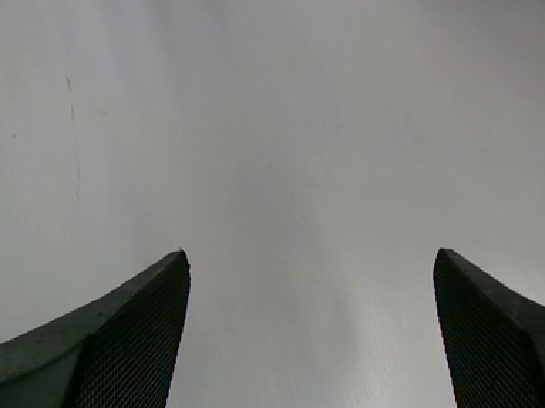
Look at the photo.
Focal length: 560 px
Distance of the point at [515, 266] from the lens?
Answer:
approx. 38.0 centimeters
Distance of the point at [144, 181] from the lens?
Answer:
approx. 40.8 centimeters
Distance of the point at [123, 356] from the lens?
Answer:
approx. 10.2 centimeters
Distance of the point at [345, 404] from the lens?
Answer:
approx. 36.8 centimeters
Distance of the point at [366, 20] from the lens?
Answer:
approx. 42.6 centimeters
